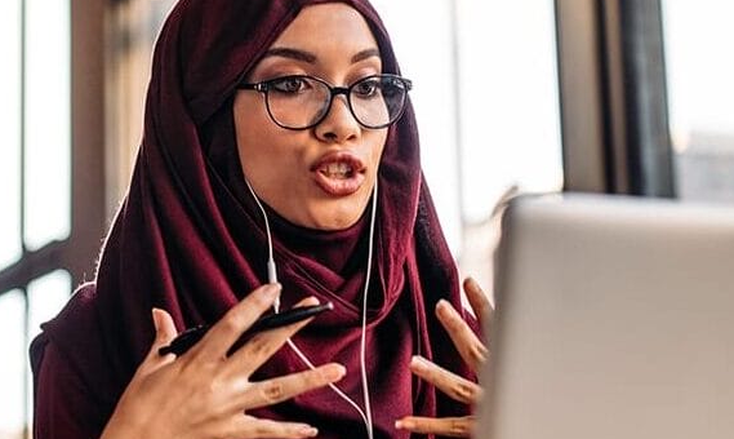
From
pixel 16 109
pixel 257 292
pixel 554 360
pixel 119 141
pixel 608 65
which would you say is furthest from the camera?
pixel 16 109

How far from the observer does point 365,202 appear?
1.61 meters

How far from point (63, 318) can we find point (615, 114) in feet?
2.48

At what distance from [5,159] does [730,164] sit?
2282mm

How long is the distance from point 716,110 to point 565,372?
48.9 inches

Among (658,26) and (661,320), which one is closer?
(661,320)

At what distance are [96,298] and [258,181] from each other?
0.73 ft

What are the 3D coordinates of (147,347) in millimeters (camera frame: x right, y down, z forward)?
(-238, 139, 1537)

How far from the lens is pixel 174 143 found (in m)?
1.56

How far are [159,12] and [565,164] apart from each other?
685 mm

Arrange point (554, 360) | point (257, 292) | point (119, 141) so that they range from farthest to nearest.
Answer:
1. point (119, 141)
2. point (257, 292)
3. point (554, 360)

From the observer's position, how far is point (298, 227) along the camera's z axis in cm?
157

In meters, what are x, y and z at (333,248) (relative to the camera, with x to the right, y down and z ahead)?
(-0.04, 0.03, 1.58)

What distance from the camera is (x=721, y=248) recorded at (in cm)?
73

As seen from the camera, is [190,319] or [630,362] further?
[190,319]

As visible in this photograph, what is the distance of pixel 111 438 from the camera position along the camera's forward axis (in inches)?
58.8

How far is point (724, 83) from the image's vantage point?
73.4 inches

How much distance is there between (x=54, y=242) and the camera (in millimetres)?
2609

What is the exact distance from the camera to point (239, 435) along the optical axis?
1493 mm

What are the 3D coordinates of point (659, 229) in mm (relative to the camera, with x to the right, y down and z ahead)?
(148, 5, 712)

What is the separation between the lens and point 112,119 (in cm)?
236

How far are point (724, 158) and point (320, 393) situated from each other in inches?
26.6
